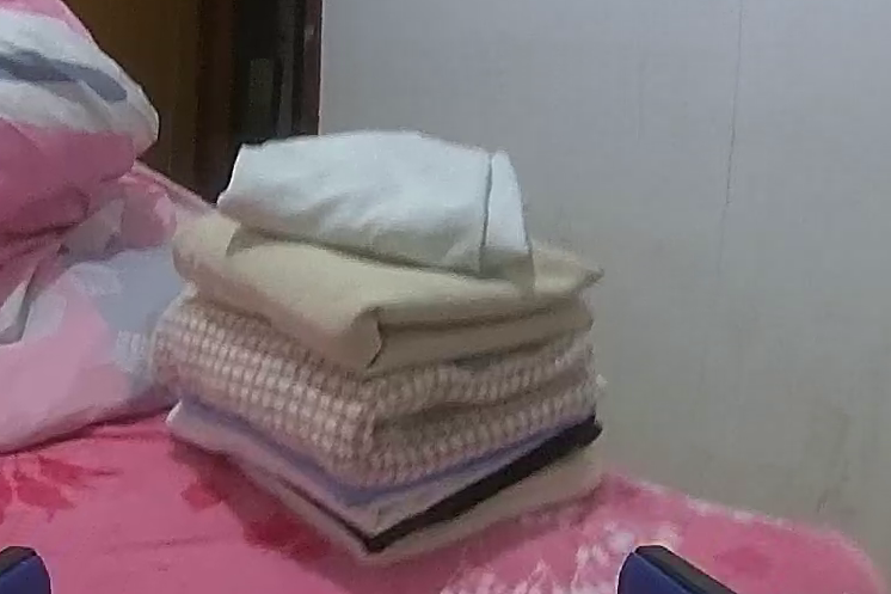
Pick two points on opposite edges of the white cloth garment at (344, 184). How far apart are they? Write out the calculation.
Actual size ≈ 19.5 cm
Opposite edges: (236, 161), (524, 222)
Size in the image = sqrt((524 - 236)^2 + (222 - 161)^2) = 294 px
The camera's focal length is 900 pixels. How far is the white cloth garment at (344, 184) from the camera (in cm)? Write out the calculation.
Depth = focal length * actual size / size in the image = 900 * 19.5 / 294 = 59.7 cm
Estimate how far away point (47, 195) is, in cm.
87.6
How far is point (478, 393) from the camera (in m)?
0.563
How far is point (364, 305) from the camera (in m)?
0.495
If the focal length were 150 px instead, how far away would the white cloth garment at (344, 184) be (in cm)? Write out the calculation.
Depth = focal length * actual size / size in the image = 150 * 19.5 / 294 = 9.9 cm
